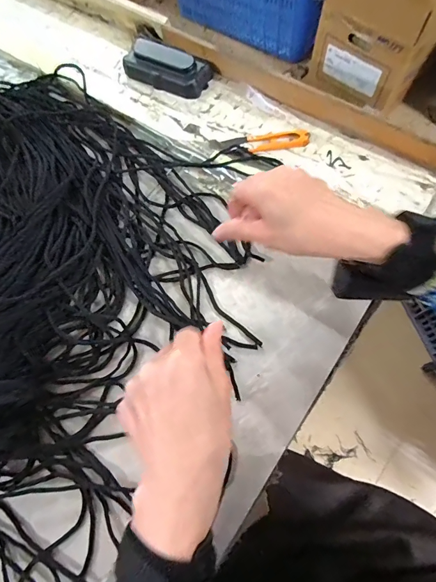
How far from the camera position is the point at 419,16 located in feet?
2.978

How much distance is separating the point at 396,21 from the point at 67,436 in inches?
47.95

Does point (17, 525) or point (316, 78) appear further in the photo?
point (316, 78)

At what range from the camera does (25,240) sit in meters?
0.383

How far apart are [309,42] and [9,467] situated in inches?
56.77

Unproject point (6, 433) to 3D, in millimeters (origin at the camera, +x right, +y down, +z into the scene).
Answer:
(-186, 125, 312)

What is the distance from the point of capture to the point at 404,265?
0.869 feet

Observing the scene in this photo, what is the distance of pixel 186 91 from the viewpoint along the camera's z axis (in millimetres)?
430

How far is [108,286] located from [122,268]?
2.4 cm

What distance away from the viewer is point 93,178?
0.406 m

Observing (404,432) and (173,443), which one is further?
(404,432)

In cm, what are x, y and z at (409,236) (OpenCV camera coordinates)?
(13.8, -3.9, 25.7)

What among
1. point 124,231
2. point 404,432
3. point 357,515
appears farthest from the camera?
point 404,432

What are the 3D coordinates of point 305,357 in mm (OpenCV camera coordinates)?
(84, 63, 338)

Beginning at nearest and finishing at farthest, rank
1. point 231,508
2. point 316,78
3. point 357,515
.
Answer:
point 231,508, point 357,515, point 316,78

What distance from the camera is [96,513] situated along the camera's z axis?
310 mm

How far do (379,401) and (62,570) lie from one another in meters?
0.875

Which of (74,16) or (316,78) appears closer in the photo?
(74,16)

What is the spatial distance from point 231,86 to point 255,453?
0.410 metres

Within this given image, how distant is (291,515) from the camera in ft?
1.579

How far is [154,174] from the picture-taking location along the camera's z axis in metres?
0.405

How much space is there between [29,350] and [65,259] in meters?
0.098

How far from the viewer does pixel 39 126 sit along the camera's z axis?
419 millimetres
